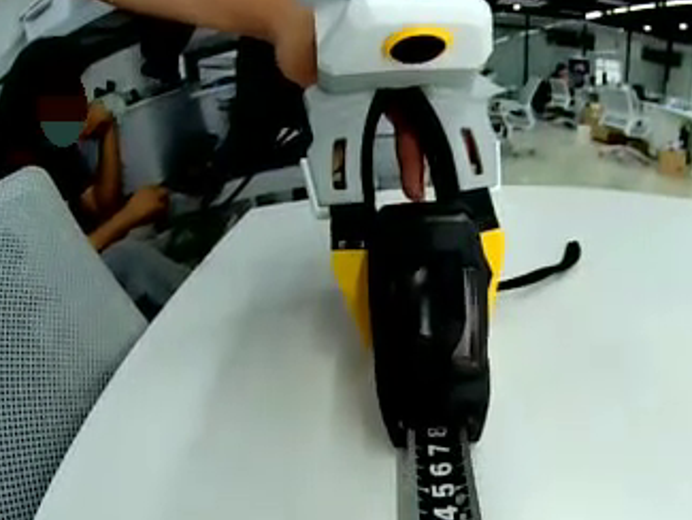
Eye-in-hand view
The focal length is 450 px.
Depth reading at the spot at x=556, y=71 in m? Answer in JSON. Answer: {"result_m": 4.629}
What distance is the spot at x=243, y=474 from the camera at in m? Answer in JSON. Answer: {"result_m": 0.176}
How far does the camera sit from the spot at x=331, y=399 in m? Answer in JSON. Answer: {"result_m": 0.212}
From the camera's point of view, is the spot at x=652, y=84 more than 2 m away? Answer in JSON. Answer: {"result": true}
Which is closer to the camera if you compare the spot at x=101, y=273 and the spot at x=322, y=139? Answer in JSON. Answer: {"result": "spot at x=322, y=139"}
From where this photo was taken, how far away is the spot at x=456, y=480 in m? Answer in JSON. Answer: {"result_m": 0.131}
